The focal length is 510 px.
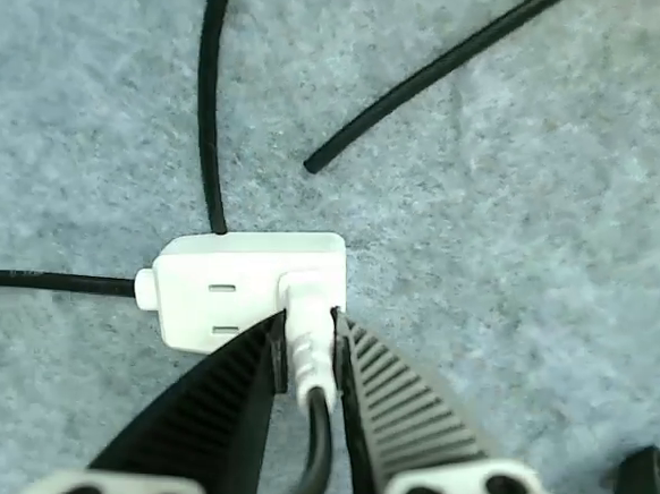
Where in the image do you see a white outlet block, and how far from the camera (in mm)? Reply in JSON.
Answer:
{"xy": [246, 283], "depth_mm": 136}

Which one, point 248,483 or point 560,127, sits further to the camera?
point 560,127

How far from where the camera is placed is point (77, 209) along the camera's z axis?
14.2 centimetres

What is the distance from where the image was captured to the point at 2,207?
14.6cm

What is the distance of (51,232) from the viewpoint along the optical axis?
0.147 metres

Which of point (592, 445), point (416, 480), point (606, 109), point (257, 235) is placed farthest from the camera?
point (592, 445)

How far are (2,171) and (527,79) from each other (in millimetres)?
137

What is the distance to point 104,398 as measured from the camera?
0.171m

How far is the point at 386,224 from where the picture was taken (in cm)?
14.3

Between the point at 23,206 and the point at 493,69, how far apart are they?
5.13 inches

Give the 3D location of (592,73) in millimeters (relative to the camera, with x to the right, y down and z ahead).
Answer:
(59, -39, 117)

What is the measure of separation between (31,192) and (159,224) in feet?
0.120

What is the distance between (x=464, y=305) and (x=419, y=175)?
4.4 cm

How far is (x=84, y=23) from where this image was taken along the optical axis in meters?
0.117

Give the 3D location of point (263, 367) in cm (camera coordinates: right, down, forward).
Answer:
(-1.4, 2.6, 11.0)

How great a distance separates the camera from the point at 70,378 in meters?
0.169

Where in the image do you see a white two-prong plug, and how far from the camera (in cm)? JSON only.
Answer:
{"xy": [307, 313], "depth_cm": 12.3}

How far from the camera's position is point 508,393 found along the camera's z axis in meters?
0.167

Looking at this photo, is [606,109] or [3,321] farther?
[3,321]
